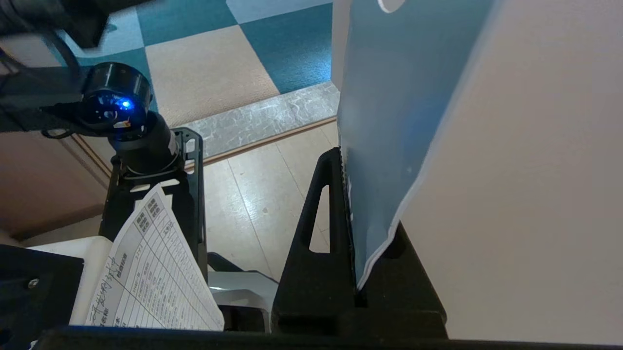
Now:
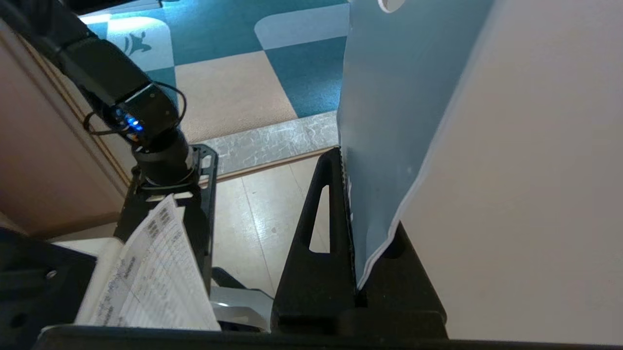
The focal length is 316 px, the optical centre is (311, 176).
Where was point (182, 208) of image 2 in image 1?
[169, 196]
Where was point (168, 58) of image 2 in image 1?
[137, 38]
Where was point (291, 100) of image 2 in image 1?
[271, 76]
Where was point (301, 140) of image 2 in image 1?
[285, 117]
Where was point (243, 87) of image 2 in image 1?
[220, 65]
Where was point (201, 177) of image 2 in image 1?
[186, 162]
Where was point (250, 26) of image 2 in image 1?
[221, 0]
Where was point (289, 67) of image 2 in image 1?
[267, 41]
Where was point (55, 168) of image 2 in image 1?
[27, 163]
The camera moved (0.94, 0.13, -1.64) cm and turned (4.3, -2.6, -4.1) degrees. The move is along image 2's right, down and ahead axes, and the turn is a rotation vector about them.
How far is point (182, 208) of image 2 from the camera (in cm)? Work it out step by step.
Same point in image 1: (169, 196)
Lens distortion: small
With the camera's turn undone = (169, 196) rotated by (-4.3, 2.6, 4.1) degrees = (183, 210)
Parallax in y = 210 - 208 = 2 px, too small to triangulate
Depth ~ 52.4 cm
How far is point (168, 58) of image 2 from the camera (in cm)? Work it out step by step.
Same point in image 1: (137, 38)
Lens distortion: small
With the camera's turn undone = (137, 38) rotated by (-4.3, 2.6, 4.1) degrees = (169, 57)
Parallax in x = 169 - 168 = 1 px, too small to triangulate
Depth ~ 190.3 cm
